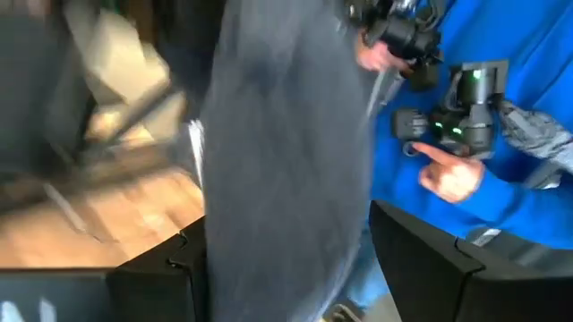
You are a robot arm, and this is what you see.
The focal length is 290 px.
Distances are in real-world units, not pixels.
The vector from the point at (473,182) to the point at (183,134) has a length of 21.2 in.
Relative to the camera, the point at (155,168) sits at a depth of 22.2 in.
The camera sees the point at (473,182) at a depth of 20.0 in.
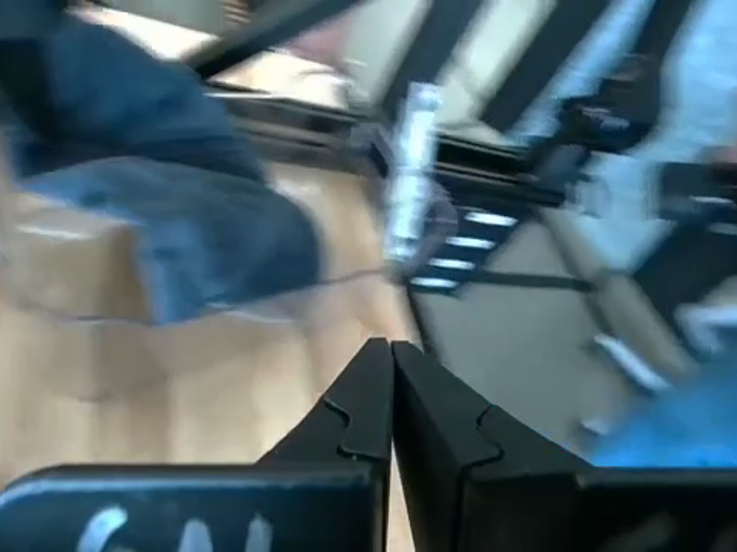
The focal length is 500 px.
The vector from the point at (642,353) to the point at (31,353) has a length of 86.0 in.
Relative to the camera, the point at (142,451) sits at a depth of 10.6 in.
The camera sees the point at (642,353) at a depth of 79.4 in.
